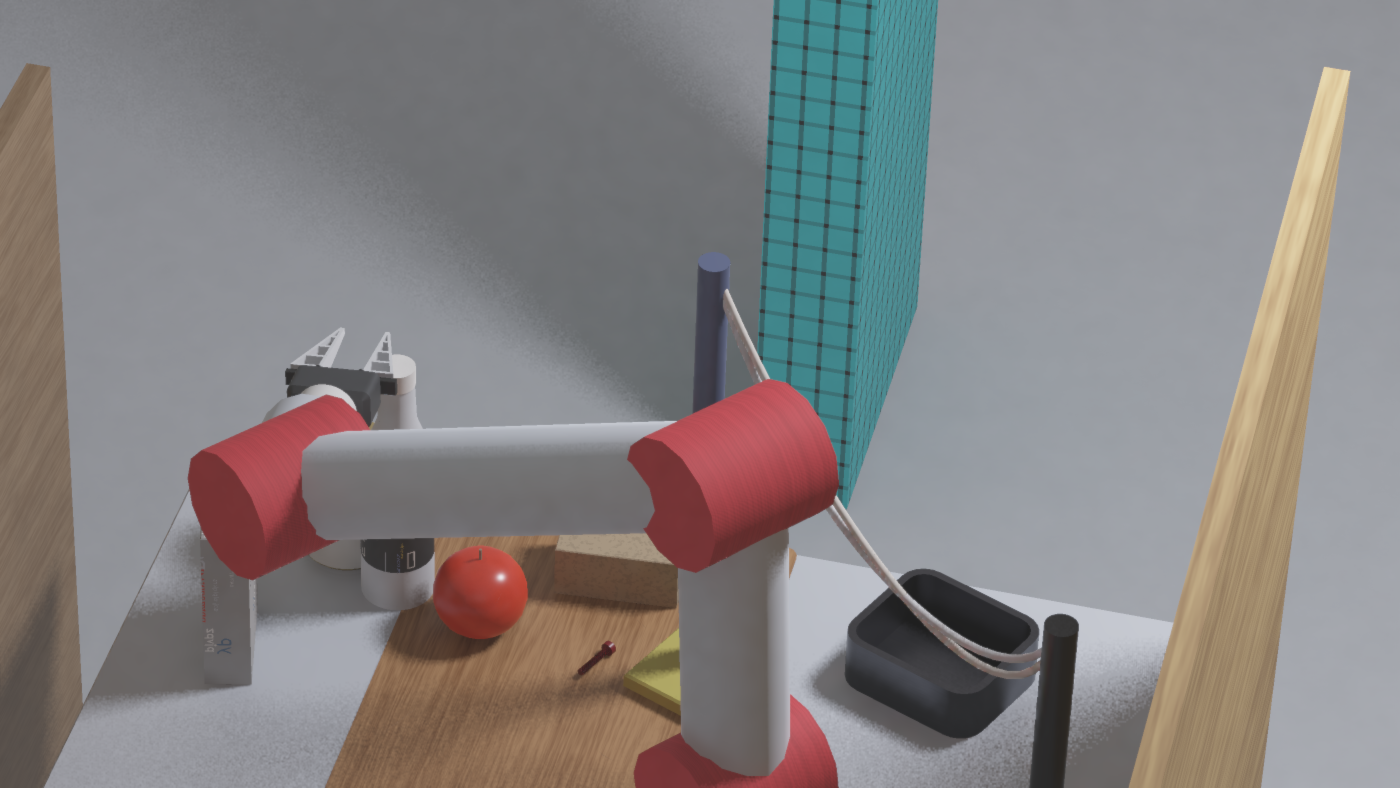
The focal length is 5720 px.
distance camera the tray at column 929, row 668
In centimetres, please. Tell me briefly.

I'd say 463cm.

Seen from the camera, which is farther off, the bolt at column 605, row 651 or point column 1164, row 46? Tell me briefly.

Looks like point column 1164, row 46.

For this image, determine the depth of point column 703, row 418. In centimetres, please. Tell me briefly.

I'd estimate 407cm.

Give the depth of point column 685, row 409 relative to the camera. In centimetres, please. Tell me briefly.

I'd say 620cm.

